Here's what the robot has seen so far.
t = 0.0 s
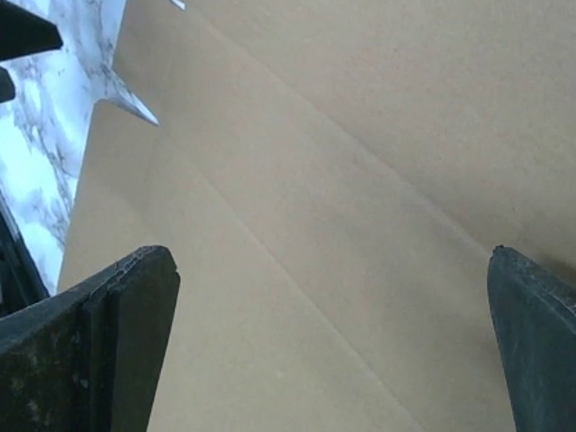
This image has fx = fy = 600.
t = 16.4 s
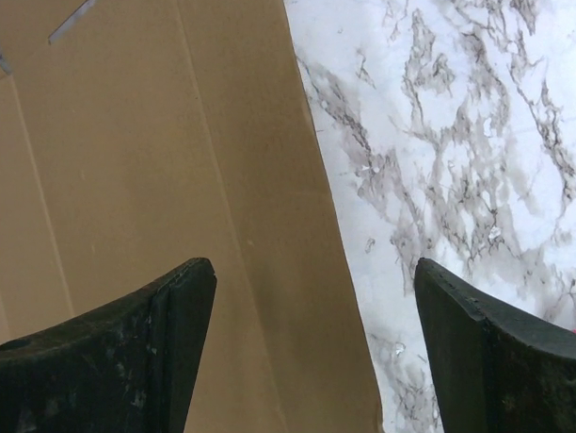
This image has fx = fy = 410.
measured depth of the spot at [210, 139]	19 cm.
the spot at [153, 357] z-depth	10 cm.
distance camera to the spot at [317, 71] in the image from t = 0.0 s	21 cm.
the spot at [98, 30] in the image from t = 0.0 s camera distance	36 cm.
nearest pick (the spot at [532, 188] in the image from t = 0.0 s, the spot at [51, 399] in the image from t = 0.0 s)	The spot at [51, 399] in the image from t = 0.0 s.
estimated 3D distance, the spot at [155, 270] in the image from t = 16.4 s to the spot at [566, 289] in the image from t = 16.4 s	32 cm.
